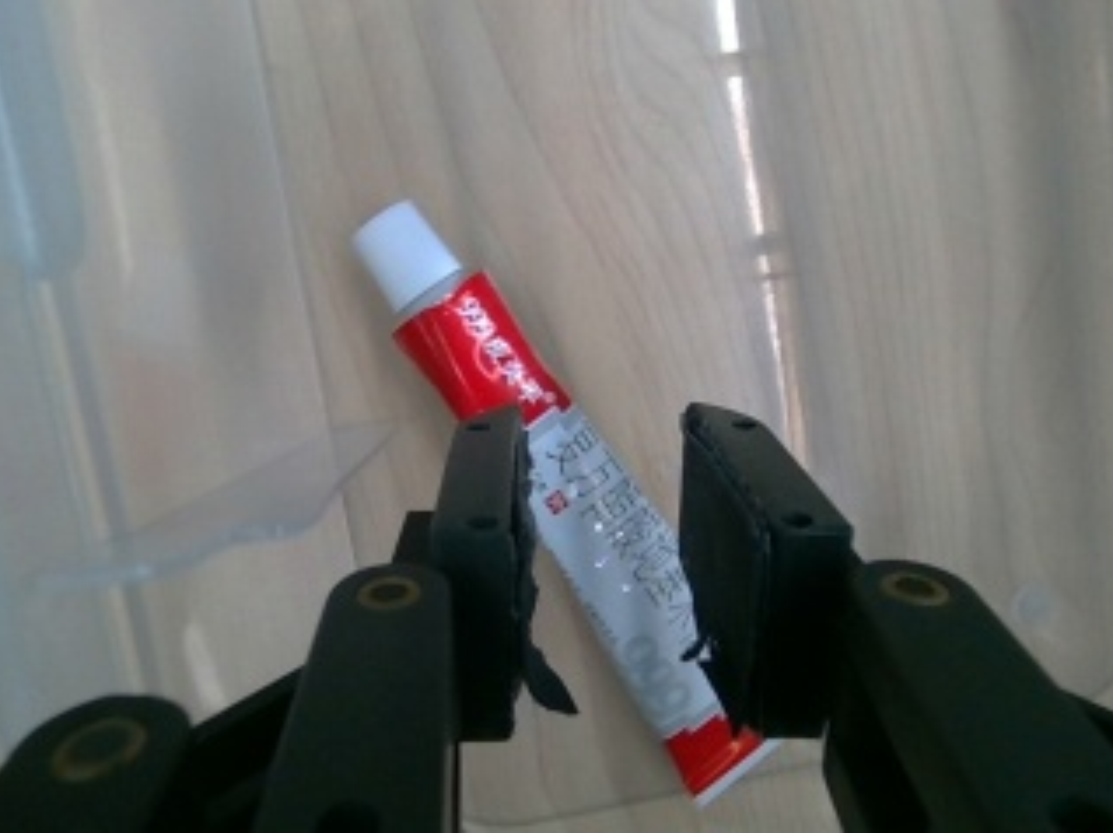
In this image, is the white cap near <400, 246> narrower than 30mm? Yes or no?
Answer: Yes.
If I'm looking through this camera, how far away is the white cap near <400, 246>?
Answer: ~135mm.
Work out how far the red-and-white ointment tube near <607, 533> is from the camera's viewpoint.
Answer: ~143mm.
